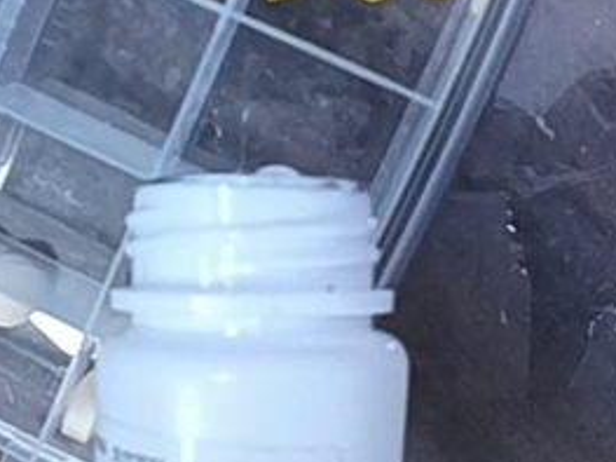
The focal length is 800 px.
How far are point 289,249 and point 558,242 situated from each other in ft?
0.228

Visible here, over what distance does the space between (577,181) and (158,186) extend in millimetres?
77

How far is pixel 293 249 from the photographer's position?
2.97 inches

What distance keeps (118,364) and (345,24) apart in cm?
6.8

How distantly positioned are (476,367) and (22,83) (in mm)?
88

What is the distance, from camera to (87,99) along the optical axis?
4.75 inches

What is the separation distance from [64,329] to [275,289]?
2.50 inches

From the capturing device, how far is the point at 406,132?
0.381ft

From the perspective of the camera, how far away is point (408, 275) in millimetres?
130

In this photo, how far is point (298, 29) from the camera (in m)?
0.119

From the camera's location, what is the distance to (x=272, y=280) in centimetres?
7.5

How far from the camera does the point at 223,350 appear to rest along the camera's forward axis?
0.070m

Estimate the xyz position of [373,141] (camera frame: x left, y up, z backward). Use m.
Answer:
(-0.010, 0.014, -0.124)

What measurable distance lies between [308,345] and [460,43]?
5.4 centimetres

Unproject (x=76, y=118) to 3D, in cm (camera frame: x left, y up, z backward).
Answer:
(3.6, 1.7, -11.8)

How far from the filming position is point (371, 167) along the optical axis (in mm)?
125

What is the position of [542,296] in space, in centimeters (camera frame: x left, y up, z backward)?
(-4.0, -1.2, -13.2)

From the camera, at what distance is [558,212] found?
0.128 m
